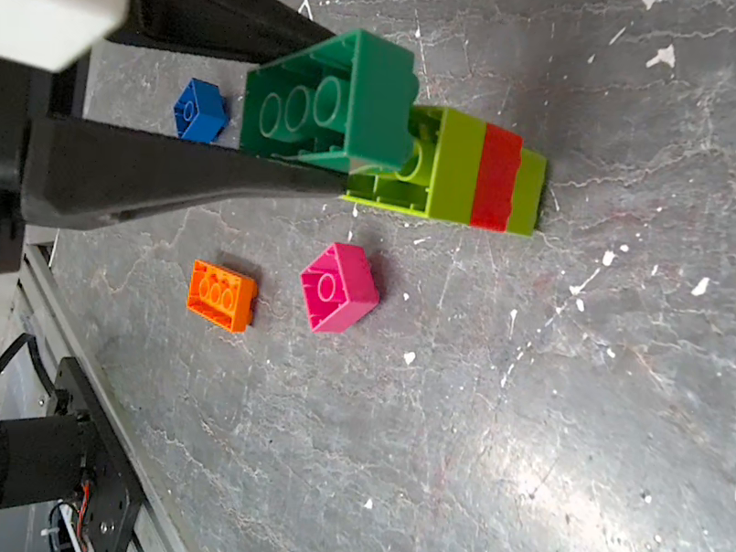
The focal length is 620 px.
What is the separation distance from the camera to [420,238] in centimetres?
30.2

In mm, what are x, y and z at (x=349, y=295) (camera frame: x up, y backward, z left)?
(-8, -303, 6)

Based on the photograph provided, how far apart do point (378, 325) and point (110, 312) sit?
349 millimetres

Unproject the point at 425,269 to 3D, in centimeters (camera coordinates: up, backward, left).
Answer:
(0.3, -29.6, -3.0)

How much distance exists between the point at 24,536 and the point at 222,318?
40.6 cm

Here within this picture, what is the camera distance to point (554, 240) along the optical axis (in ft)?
0.788

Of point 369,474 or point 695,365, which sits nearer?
point 695,365

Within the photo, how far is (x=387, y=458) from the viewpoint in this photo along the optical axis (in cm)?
30.8

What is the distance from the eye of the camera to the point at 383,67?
16.7 cm

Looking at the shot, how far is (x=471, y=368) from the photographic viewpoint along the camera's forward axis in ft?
0.886

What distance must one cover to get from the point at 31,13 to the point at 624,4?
20.8 cm

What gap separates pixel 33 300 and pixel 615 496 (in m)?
0.704

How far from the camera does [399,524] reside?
298 mm

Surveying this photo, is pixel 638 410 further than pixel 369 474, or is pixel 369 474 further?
pixel 369 474

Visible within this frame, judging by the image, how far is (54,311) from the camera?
70.5 cm

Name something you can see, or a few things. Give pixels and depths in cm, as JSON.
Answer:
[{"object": "dark green oblong brick", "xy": [332, 104], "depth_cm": 17.3}]

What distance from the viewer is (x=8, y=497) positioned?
537 mm

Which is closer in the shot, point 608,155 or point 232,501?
point 608,155
